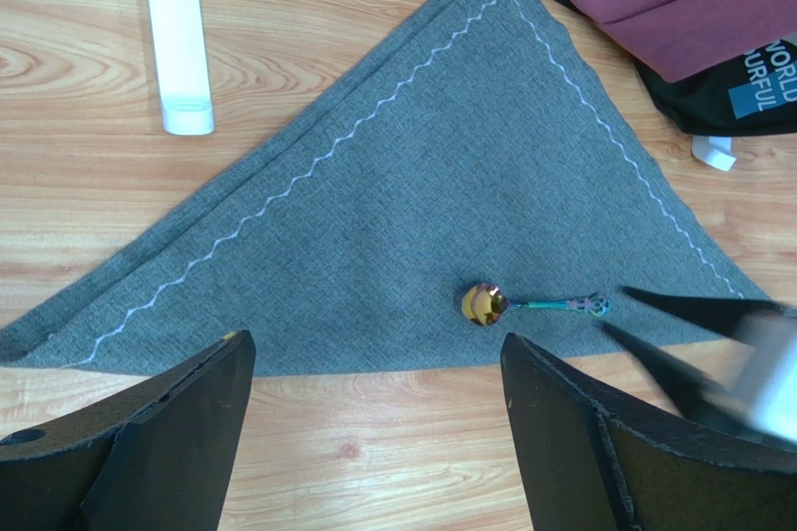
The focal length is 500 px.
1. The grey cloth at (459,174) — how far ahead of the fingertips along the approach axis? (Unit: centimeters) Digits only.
23.9
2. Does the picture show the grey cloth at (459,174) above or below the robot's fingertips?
above
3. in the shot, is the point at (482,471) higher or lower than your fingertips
lower
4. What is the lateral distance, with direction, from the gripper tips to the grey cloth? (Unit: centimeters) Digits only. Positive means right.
6.2
